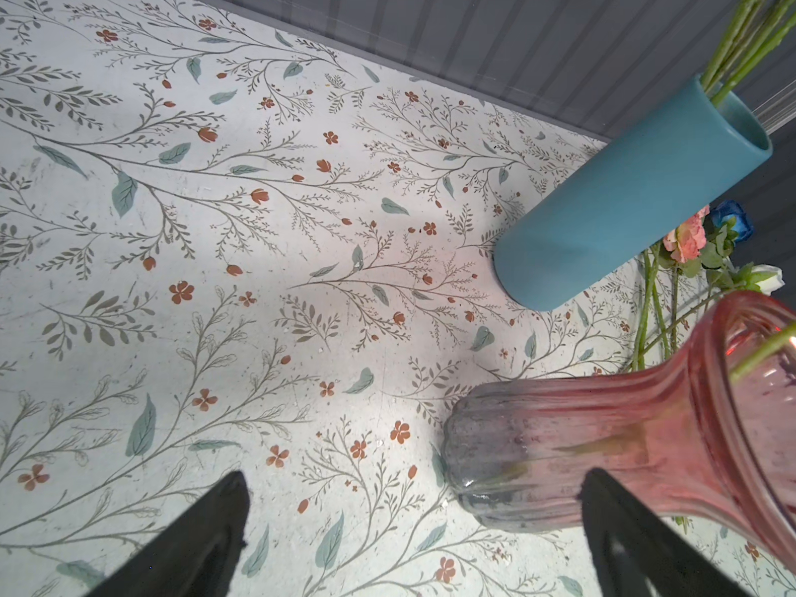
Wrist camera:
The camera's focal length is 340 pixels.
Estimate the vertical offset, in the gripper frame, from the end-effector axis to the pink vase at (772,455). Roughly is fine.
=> down by 4 cm
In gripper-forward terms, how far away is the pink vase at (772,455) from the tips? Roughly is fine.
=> 4 cm
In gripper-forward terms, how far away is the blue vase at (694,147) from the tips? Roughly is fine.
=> 17 cm
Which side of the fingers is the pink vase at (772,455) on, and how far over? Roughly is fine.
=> right by 16 cm
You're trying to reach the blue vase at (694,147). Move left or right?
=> right
